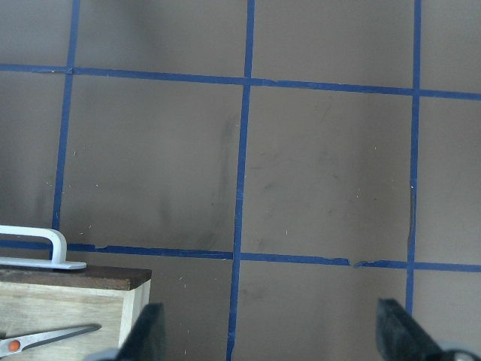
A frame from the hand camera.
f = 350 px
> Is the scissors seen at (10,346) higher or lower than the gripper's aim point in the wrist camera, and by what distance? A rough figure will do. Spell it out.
Twelve centimetres down
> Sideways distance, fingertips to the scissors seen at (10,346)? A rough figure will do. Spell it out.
Twenty-four centimetres to the left
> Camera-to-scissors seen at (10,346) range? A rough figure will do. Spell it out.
Thirty-four centimetres
